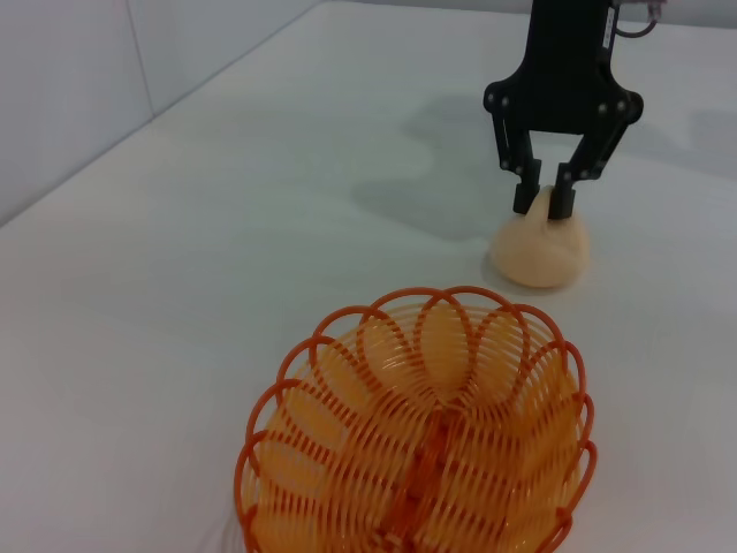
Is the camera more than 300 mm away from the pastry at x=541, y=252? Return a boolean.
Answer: True
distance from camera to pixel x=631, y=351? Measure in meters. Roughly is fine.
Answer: 0.38 m
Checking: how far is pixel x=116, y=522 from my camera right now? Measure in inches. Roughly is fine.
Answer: 12 in
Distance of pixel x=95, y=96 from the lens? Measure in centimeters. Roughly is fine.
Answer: 56 cm
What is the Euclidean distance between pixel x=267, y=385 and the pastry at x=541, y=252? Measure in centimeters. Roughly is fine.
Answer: 18 cm
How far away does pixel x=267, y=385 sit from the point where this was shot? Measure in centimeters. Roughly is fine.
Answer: 37 cm
